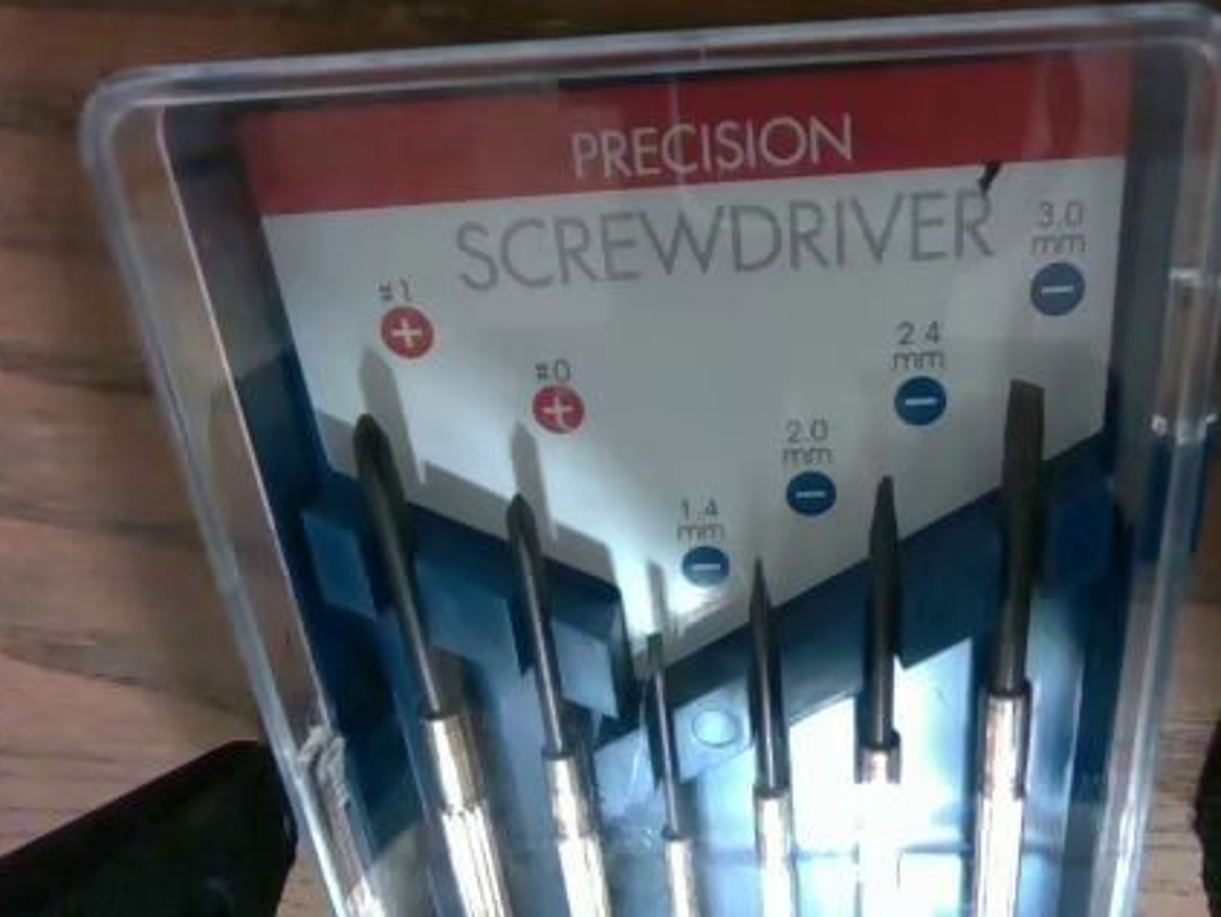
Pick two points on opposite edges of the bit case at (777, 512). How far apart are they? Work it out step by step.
Physical span ≈ 8.7 cm
Endpoints: (207, 539), (1202, 493)
Span in pixels = √((1202 - 207)² + (539 - 493)²) = 996 px
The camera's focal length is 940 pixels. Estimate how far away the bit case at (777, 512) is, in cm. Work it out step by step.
Distance = focal length × physical span / span in pixels = 940 × 8.7 / 996 = 8.2 cm
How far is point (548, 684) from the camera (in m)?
0.082
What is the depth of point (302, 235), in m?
0.072
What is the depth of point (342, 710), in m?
0.083
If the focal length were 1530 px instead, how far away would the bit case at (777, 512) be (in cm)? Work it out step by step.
Distance = focal length × physical span / span in pixels = 1530 × 8.7 / 996 = 13.4 cm
